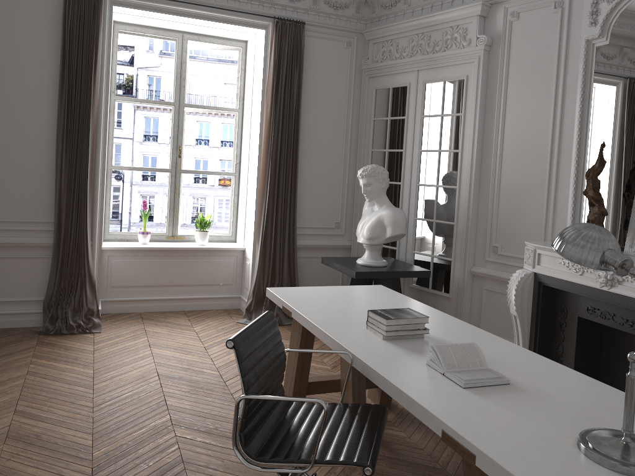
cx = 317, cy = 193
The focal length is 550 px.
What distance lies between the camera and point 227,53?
9017mm

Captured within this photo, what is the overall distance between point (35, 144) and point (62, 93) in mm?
521

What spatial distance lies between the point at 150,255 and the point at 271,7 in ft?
9.41

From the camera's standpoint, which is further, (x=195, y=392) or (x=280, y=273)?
(x=280, y=273)

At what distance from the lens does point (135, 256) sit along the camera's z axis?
5.67m

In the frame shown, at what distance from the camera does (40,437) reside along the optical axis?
3048 millimetres

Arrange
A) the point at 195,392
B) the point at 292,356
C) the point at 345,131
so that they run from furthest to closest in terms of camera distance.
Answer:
the point at 345,131
the point at 195,392
the point at 292,356

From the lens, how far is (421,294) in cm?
530

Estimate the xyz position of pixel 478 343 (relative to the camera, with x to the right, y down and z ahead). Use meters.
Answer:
(0.81, 0.76, 2.77)

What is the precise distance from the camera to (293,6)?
5729 millimetres

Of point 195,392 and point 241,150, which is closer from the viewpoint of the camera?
point 195,392

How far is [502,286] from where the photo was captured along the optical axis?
4670mm

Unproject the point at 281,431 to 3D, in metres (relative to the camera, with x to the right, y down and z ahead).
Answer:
(-0.15, 0.96, 2.21)

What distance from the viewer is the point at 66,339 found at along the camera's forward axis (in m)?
4.72

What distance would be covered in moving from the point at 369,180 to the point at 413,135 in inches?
33.1

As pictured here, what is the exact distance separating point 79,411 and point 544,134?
154 inches

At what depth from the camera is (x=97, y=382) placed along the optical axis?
385cm

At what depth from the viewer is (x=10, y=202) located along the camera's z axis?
4.90 m

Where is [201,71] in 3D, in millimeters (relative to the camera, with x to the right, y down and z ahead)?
(-1893, -1986, 8924)

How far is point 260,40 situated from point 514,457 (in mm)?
5005

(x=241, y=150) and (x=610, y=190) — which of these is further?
(x=241, y=150)

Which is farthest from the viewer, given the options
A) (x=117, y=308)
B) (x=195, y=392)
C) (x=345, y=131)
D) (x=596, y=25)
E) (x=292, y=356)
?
(x=345, y=131)

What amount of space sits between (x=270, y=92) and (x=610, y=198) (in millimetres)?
3286
